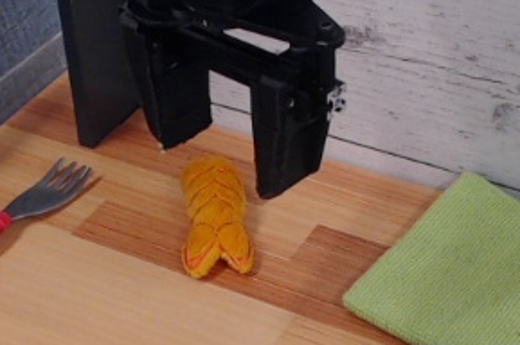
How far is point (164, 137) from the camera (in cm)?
41.9
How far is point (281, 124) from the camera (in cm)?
36.2
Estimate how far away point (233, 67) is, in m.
0.378
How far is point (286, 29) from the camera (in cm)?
34.9
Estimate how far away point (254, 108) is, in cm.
36.6
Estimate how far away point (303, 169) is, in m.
0.397
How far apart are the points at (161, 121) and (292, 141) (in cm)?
5.9
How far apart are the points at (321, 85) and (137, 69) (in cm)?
8.3
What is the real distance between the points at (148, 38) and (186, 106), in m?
0.037
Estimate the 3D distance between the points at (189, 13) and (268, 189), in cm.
6.5
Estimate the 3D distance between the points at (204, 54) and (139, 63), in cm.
2.8
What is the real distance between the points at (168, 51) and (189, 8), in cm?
3.8
